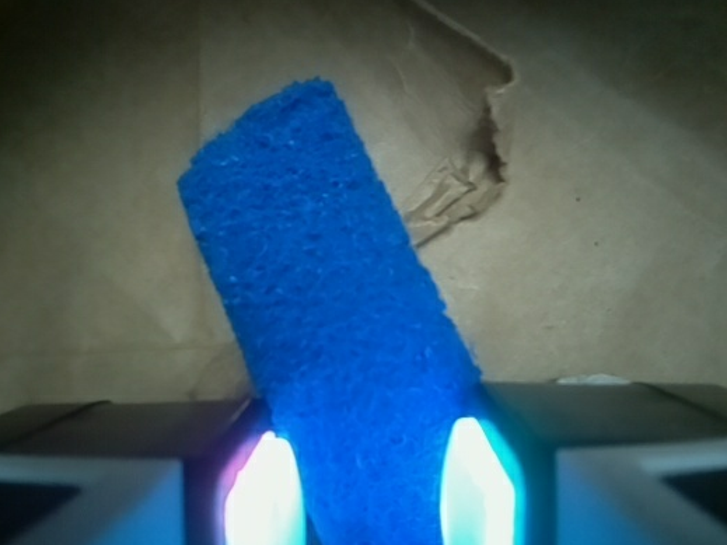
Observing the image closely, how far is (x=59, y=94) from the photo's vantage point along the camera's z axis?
0.09 m

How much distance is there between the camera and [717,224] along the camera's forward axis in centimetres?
8.0

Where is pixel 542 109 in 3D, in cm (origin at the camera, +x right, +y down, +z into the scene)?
(3.3, -3.0, 8.4)

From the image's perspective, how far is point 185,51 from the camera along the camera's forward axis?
8.9cm

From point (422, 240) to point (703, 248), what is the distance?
1.98 inches

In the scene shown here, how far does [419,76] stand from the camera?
8.4 cm

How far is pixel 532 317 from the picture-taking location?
8.2 cm

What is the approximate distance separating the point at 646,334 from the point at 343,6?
0.08m

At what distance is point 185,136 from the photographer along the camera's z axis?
0.283ft

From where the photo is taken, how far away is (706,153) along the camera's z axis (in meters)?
0.08

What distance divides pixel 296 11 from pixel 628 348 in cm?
8.8

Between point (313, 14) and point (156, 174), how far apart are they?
4.3 centimetres

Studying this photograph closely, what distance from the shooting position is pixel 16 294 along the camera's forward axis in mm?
83

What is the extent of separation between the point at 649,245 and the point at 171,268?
8.6 cm

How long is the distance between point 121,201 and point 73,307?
0.02m

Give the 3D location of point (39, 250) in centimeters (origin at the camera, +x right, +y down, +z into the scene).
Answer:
(-6.2, -0.4, 8.4)

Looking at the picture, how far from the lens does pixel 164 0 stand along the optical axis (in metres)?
0.09

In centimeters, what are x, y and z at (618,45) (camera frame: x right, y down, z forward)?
(4.6, -4.1, 8.1)
